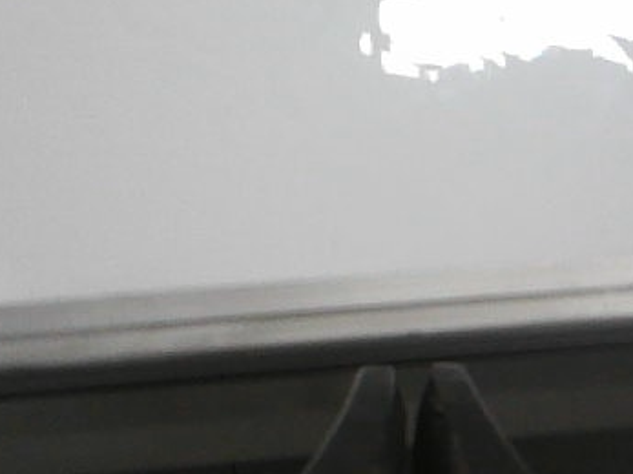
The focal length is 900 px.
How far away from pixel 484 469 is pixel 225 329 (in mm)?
172

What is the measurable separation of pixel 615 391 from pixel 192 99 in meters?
0.157

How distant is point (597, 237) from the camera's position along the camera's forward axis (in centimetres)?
25.9

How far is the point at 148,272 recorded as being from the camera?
0.265 metres

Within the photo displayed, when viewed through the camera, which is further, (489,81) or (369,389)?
(489,81)

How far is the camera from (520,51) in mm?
271

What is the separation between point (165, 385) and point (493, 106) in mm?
125

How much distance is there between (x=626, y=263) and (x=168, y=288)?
5.20 inches

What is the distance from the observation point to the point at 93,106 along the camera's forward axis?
0.275 m

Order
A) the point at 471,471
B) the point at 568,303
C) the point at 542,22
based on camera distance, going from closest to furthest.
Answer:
the point at 471,471, the point at 568,303, the point at 542,22

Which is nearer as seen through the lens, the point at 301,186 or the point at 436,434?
the point at 436,434

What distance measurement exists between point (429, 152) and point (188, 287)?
0.080 metres

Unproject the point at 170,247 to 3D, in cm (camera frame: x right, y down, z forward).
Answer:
(-4.2, 0.3, 26.6)

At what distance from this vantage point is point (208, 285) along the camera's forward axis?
26.3 cm

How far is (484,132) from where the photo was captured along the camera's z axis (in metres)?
0.266

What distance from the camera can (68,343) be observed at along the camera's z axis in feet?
0.847

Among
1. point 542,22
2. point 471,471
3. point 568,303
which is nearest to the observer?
point 471,471

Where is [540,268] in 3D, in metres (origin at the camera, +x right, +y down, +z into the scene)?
(0.065, 0.009, 0.257)

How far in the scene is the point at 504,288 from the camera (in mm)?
252

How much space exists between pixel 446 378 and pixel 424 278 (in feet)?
0.496

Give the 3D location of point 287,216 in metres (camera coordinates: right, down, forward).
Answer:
(-0.008, -0.006, 0.265)

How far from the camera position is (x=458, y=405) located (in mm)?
100
